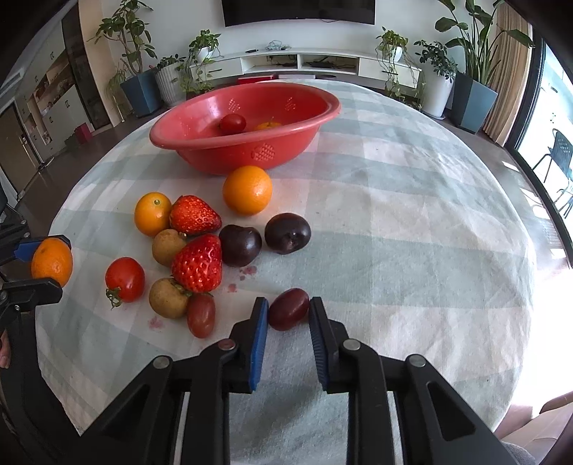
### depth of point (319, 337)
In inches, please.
3.4 inches

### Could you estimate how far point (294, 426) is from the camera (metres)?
0.089 metres

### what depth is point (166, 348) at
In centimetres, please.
11.6 centimetres

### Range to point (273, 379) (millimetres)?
107 millimetres

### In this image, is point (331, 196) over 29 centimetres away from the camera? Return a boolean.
false

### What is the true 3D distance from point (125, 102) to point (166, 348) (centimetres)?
317.1 centimetres

